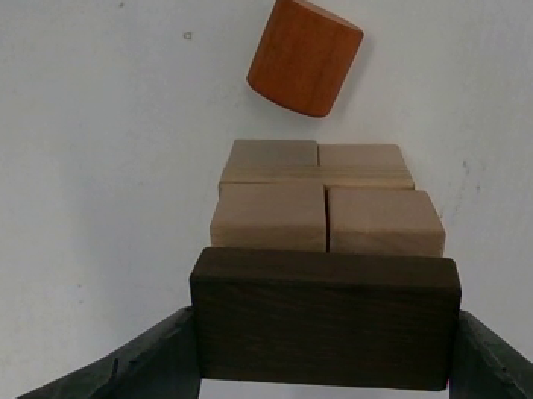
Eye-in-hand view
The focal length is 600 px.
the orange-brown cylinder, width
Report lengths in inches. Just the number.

1.1

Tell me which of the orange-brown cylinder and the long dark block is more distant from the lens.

orange-brown cylinder

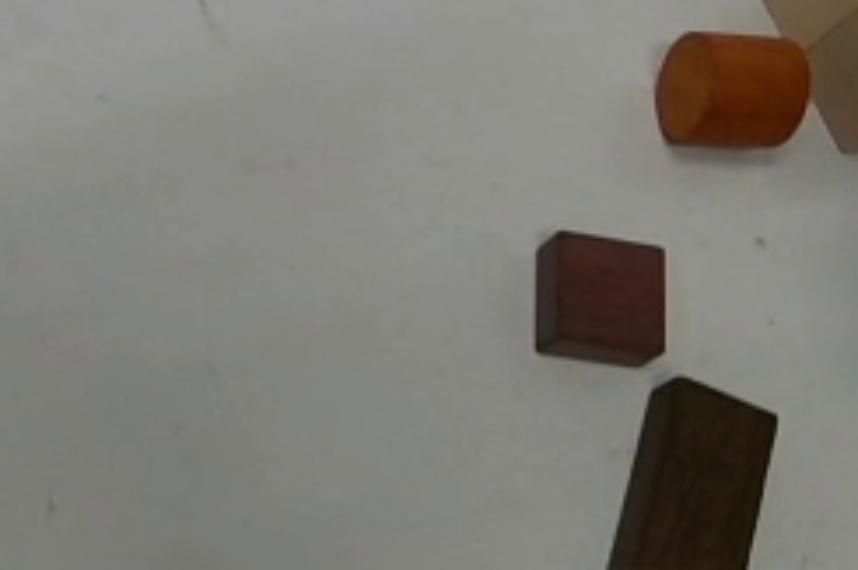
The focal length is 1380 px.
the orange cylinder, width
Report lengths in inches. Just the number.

1.5

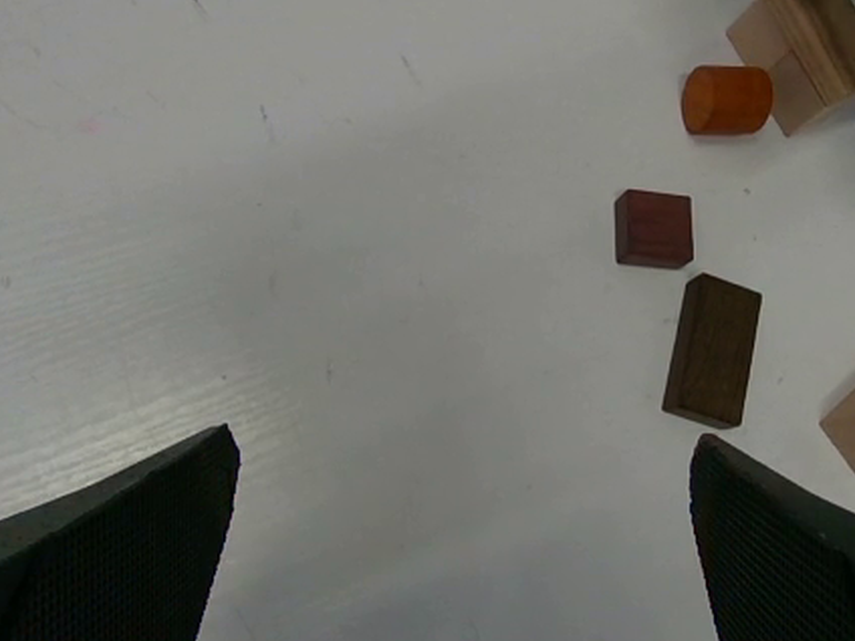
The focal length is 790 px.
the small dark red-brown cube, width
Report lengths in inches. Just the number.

1.2

